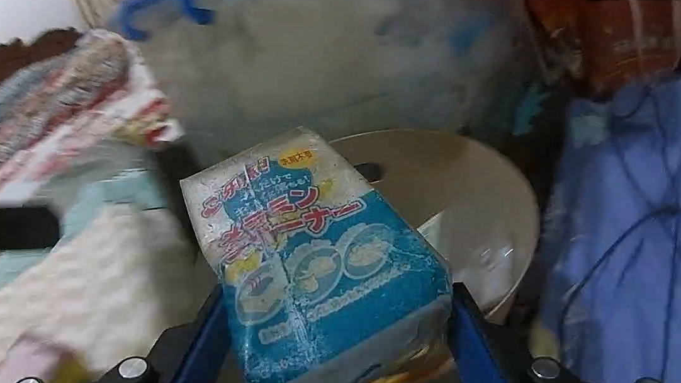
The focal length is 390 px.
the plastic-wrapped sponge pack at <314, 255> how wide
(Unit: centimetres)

It measures about 6 cm.

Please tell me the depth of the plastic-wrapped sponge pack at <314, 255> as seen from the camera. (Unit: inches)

It's roughly 4 in from the lens.

